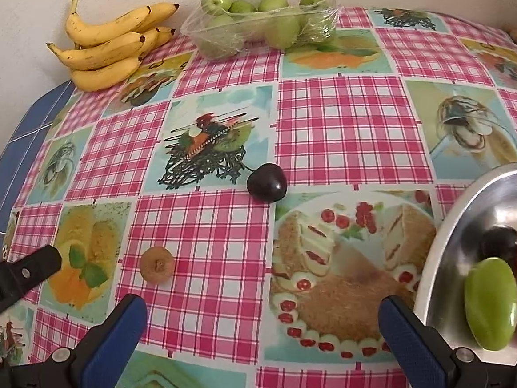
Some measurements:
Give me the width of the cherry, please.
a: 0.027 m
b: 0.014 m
a: 0.027 m
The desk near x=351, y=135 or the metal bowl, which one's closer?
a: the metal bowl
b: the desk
a: the metal bowl
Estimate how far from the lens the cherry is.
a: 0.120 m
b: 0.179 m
b: 0.179 m
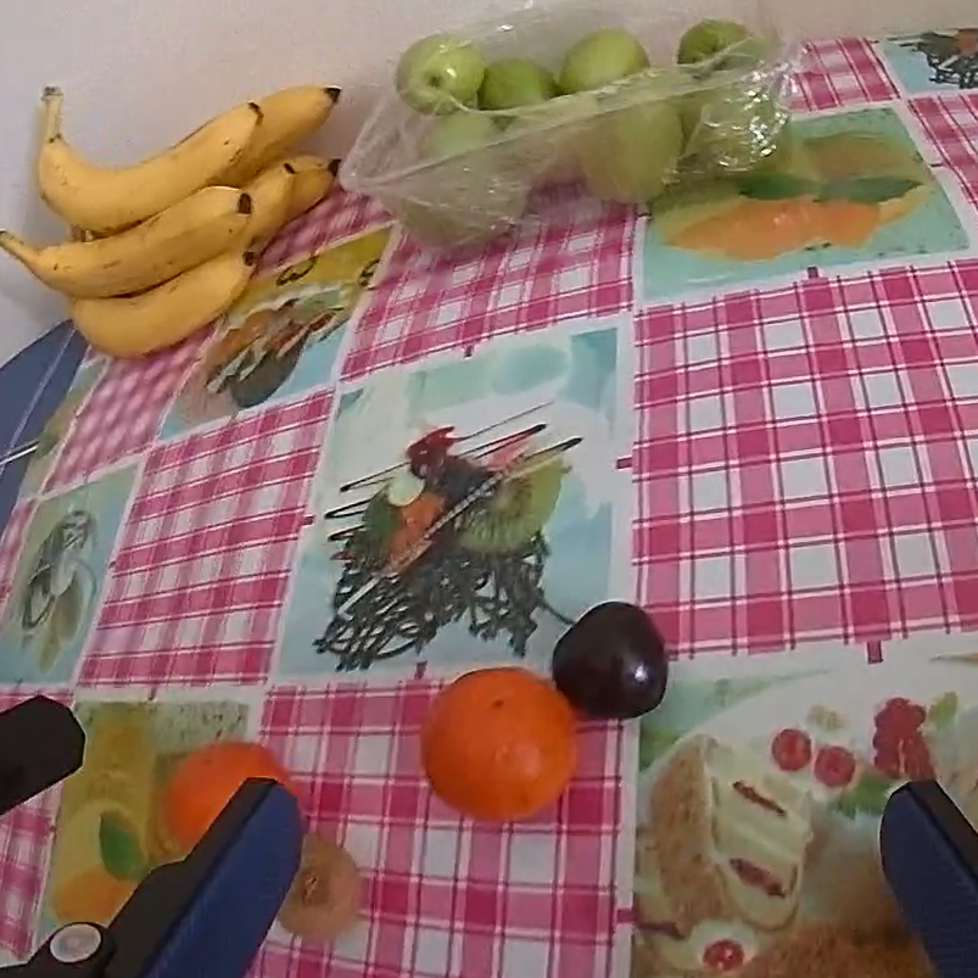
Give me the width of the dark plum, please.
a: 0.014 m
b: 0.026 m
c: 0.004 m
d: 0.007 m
b: 0.026 m
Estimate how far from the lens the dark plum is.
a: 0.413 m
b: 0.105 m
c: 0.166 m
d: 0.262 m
c: 0.166 m
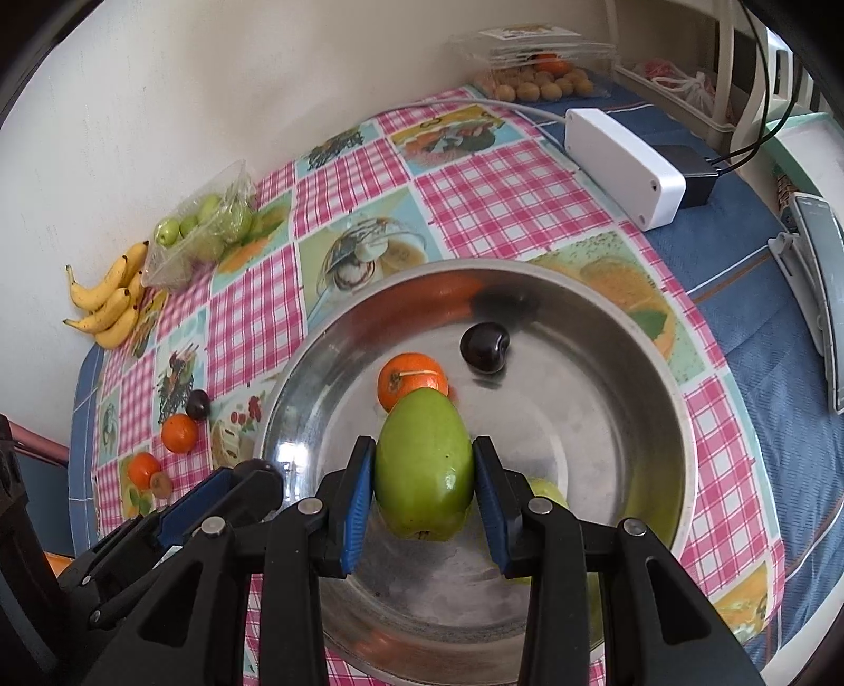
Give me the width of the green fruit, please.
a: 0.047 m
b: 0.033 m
b: 0.033 m
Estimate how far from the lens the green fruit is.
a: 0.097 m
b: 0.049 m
a: 0.097 m
